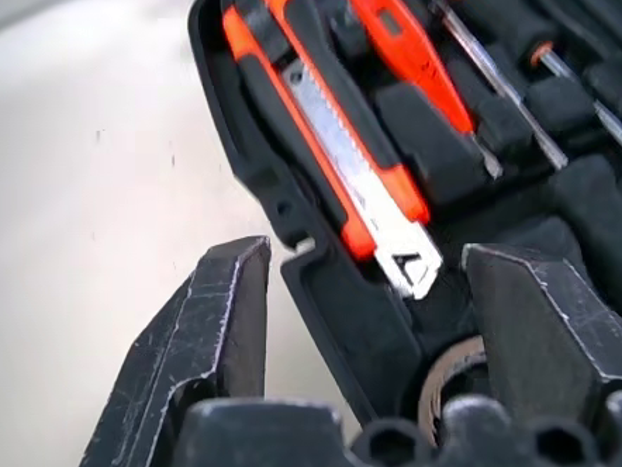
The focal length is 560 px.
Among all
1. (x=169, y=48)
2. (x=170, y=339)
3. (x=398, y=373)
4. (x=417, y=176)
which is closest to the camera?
(x=170, y=339)

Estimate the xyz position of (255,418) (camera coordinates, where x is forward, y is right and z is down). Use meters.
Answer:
(0.060, -0.006, 0.020)

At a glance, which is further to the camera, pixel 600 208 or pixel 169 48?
pixel 169 48

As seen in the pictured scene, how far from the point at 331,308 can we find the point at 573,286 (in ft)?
0.32

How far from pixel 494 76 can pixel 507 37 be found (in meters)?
0.02

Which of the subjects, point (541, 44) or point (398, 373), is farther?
point (541, 44)

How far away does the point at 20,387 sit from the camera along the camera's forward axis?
0.20 m

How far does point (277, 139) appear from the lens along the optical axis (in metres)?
0.21

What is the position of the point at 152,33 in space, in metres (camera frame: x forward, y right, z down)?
(0.274, -0.077, -0.099)

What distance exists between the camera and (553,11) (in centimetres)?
20.7

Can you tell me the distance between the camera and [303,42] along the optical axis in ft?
0.71

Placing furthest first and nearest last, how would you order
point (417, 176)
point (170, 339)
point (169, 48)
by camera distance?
point (169, 48), point (417, 176), point (170, 339)

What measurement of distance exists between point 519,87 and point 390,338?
4.17 inches

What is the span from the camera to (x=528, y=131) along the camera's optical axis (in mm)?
187

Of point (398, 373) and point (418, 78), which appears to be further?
point (418, 78)

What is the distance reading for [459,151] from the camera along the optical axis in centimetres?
18.9

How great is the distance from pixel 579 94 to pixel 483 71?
0.116 feet

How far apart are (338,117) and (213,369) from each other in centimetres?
15.0

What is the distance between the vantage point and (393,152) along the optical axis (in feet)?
0.63

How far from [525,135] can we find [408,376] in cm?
9.2

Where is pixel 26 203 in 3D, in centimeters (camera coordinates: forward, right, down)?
(23.9, -12.1, -1.3)

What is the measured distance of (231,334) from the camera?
7.2 centimetres

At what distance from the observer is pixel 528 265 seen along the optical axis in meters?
0.08
